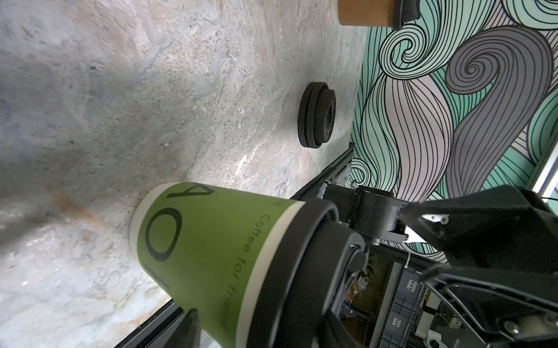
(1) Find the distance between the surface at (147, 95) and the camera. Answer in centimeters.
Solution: 13.2 centimeters
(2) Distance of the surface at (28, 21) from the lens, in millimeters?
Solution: 84 millimeters
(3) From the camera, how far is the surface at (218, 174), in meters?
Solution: 0.203 meters
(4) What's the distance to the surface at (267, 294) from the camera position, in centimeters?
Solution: 8.2 centimeters
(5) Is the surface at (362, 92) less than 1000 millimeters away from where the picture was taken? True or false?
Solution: True
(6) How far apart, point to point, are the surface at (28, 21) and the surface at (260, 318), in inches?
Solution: 5.5 inches
